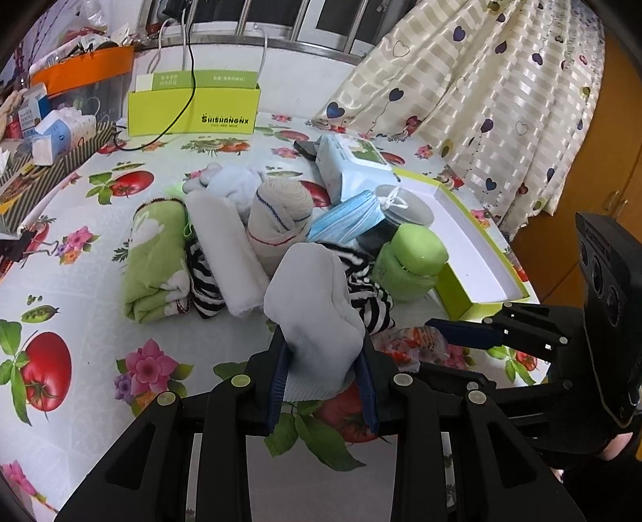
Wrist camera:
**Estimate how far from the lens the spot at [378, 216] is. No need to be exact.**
The depth is 22 centimetres.

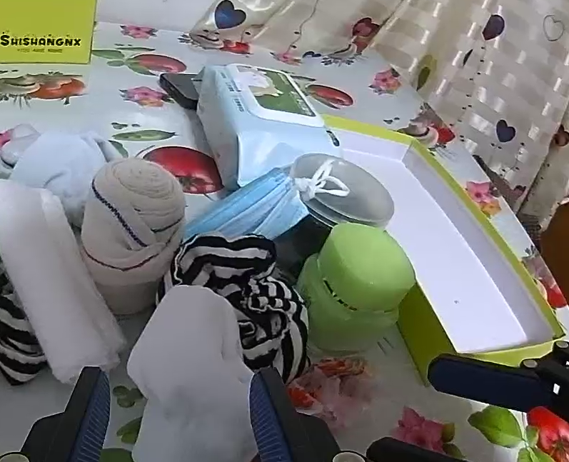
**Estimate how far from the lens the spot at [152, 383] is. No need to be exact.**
The depth is 14 centimetres.

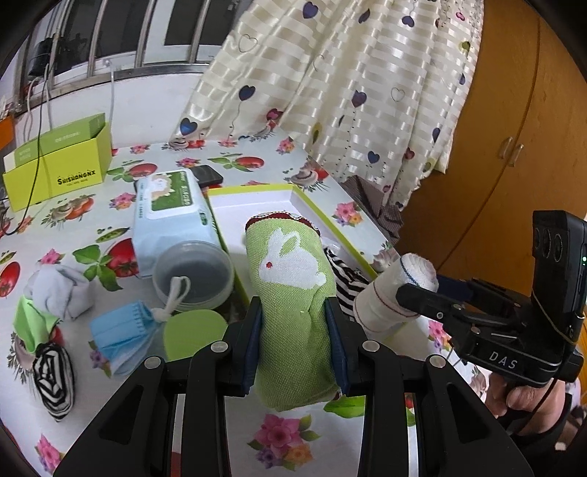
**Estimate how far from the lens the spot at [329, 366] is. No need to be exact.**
The depth is 9 centimetres.

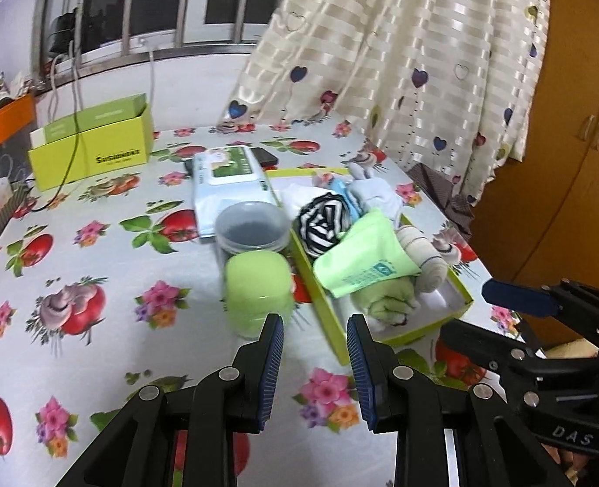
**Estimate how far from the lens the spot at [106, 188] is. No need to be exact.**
The depth is 37 centimetres.

